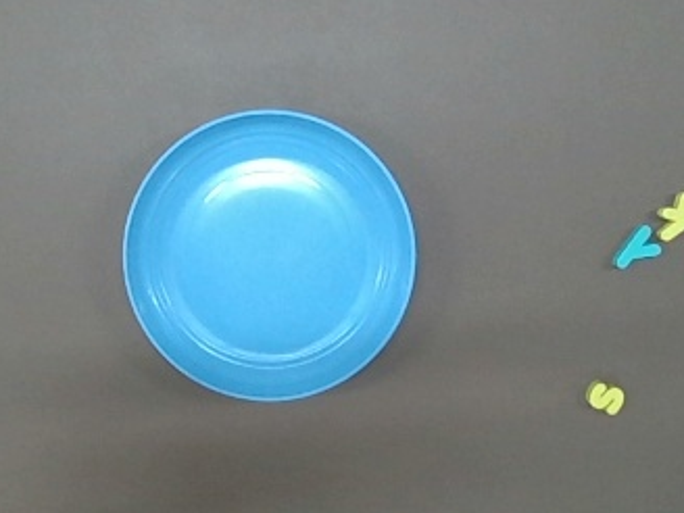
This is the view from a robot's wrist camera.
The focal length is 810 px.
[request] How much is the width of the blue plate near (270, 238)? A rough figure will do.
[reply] Something like 0.20 metres.
